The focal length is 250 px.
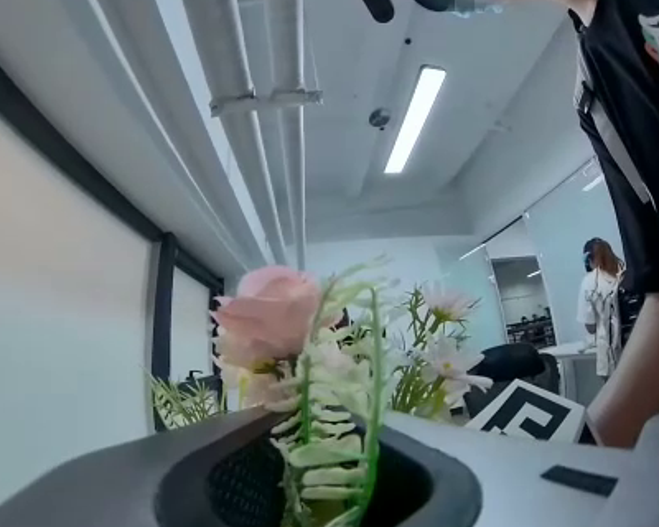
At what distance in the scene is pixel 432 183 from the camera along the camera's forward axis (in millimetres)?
4005

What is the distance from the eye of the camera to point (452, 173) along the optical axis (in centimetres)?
377.9

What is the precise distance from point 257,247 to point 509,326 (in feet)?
13.201

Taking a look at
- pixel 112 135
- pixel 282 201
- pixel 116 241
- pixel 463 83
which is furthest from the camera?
pixel 282 201

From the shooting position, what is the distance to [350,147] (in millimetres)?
3058

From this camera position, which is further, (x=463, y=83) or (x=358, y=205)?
(x=358, y=205)

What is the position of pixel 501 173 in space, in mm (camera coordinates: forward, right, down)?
(3069, 2420, -1288)

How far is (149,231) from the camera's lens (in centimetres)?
113.8

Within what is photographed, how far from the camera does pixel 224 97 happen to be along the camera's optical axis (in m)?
0.812

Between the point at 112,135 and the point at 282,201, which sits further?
the point at 282,201

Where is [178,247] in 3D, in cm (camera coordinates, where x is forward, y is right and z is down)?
(140.6, -94.5, -11.1)

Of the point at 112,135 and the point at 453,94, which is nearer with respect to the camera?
the point at 112,135

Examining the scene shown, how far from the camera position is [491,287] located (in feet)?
11.563

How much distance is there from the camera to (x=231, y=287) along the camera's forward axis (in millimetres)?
2164

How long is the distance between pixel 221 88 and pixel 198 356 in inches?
67.23

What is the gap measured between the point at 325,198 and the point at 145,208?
312.4cm

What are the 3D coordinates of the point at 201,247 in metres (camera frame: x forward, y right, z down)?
(1.524, -0.843, -0.113)

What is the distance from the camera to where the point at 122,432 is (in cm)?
72.3

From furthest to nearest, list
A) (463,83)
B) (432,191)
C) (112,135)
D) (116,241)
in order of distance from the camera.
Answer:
(432,191) > (463,83) > (116,241) > (112,135)

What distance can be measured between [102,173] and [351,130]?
2644mm

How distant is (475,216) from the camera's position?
3825mm

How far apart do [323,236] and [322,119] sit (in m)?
1.622

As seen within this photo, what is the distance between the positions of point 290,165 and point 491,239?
3737 mm
